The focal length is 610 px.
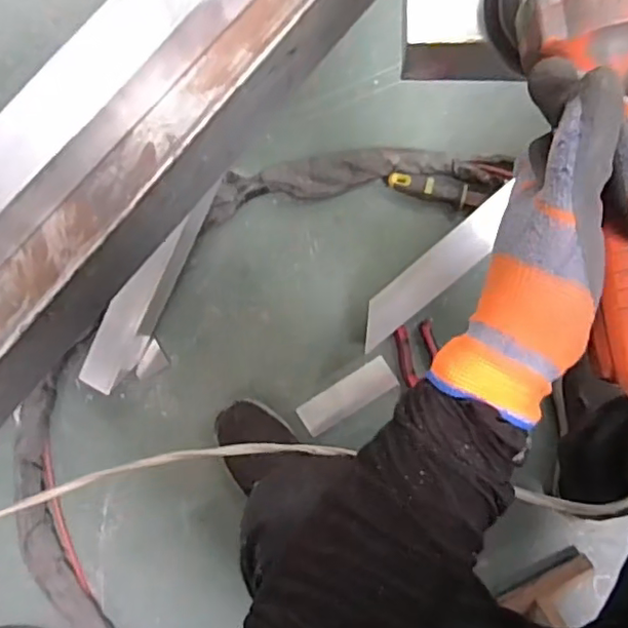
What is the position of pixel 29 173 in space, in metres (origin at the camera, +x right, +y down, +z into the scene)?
(-0.206, -0.097, 0.477)

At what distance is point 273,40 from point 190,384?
1.667ft

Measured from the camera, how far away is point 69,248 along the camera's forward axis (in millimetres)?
525

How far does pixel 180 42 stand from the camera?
1.720 ft

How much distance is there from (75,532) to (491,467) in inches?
29.30

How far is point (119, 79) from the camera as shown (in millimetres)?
490

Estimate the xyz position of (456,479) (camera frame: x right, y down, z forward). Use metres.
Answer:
(0.074, 0.087, 0.298)

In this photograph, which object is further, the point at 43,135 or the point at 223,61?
the point at 223,61

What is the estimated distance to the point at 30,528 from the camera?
0.847 m

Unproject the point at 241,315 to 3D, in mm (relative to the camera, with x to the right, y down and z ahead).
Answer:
(-101, 10, 902)

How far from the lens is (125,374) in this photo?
86.8 cm

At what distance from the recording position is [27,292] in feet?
1.713

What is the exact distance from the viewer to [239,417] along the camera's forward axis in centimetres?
83.0

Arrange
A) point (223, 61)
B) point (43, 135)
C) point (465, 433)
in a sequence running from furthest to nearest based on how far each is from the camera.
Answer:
point (223, 61), point (43, 135), point (465, 433)

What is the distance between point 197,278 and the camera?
2.989ft

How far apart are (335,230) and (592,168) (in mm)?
637

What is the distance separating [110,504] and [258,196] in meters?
0.494

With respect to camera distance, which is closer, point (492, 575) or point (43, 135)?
point (43, 135)

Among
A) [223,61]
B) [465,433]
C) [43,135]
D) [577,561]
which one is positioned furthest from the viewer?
[577,561]

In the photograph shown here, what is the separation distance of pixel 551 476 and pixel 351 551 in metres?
0.642

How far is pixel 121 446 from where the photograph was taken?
0.867 meters

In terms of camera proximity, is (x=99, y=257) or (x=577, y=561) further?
(x=577, y=561)

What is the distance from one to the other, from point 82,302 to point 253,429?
339 mm
